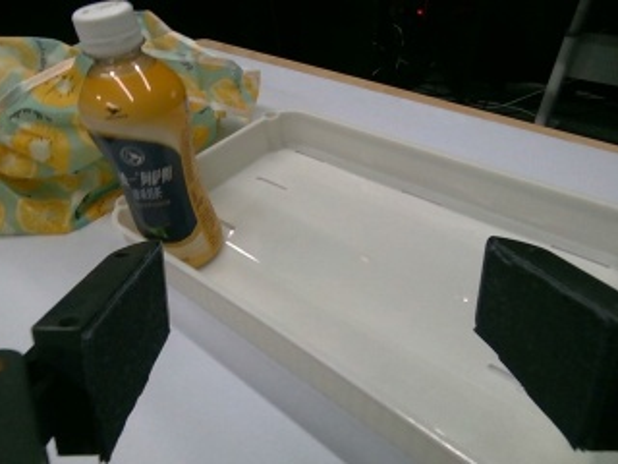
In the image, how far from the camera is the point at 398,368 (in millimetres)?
244

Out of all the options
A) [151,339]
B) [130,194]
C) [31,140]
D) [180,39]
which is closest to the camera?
[151,339]

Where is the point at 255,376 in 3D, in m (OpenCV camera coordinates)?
(-0.031, 0.083, 0.240)

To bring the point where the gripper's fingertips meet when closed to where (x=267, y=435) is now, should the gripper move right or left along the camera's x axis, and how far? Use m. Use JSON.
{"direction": "left", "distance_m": 0.024}

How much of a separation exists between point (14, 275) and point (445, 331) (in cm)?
31.1

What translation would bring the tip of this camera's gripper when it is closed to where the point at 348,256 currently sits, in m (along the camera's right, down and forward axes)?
(0.027, 0.009, 0.197)

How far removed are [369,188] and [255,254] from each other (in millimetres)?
121

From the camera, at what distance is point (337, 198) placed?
0.36 m

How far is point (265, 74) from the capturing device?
57.6cm

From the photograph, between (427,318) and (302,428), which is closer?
(302,428)

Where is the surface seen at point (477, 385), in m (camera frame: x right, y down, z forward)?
(0.093, 0.085, 0.236)

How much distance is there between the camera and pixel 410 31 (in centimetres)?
197.4

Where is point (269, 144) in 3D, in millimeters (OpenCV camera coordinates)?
(-39, -86, 408)

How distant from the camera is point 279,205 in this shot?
1.162 ft

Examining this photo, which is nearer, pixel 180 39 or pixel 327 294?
pixel 327 294

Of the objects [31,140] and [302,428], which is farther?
[31,140]

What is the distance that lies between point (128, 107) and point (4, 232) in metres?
0.21

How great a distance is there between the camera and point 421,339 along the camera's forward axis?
25.7 centimetres

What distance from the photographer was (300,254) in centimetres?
31.2

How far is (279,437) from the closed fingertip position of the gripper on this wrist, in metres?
0.14

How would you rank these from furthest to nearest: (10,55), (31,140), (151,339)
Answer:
(10,55)
(31,140)
(151,339)

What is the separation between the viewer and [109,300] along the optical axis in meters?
0.07

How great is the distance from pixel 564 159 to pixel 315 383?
0.33 metres

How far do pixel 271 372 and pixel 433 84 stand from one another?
217.7cm

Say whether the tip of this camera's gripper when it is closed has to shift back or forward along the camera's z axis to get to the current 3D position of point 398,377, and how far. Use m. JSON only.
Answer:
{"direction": "forward", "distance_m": 0.126}

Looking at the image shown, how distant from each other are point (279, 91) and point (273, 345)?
0.38 m

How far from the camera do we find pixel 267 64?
0.60 meters
